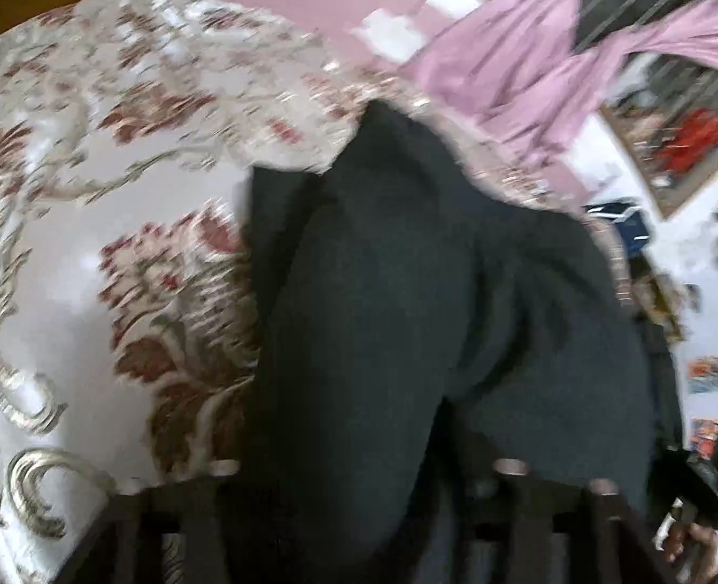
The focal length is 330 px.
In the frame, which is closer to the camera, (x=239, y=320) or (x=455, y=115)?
(x=239, y=320)

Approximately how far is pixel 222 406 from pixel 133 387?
41mm

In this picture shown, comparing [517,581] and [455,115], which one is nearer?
[517,581]

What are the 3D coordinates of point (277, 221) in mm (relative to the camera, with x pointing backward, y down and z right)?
(-172, -38, -44)

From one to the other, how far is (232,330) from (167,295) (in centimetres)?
3.6

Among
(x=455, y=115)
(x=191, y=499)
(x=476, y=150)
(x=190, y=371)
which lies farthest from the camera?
(x=455, y=115)

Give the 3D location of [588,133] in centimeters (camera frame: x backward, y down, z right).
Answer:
(-100.4, -68.3, 93.5)

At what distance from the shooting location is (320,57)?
573 millimetres

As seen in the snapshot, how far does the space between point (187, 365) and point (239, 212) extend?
9.2 cm

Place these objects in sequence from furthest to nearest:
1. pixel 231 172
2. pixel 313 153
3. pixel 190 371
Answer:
pixel 313 153
pixel 231 172
pixel 190 371

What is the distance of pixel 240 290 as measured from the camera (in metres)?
0.156

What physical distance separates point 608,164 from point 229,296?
1.615 meters

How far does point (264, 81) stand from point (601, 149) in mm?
1411

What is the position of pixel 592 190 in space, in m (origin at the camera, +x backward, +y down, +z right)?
(-1.205, -0.499, 1.072)

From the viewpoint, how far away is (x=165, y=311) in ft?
0.431

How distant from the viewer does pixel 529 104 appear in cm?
92.2

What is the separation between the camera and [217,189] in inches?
7.00

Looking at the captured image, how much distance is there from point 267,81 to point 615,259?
1.275m

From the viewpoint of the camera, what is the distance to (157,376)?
0.389 ft

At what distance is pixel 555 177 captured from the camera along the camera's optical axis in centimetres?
118.8

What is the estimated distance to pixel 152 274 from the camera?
5.30 inches

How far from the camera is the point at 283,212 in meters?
0.175
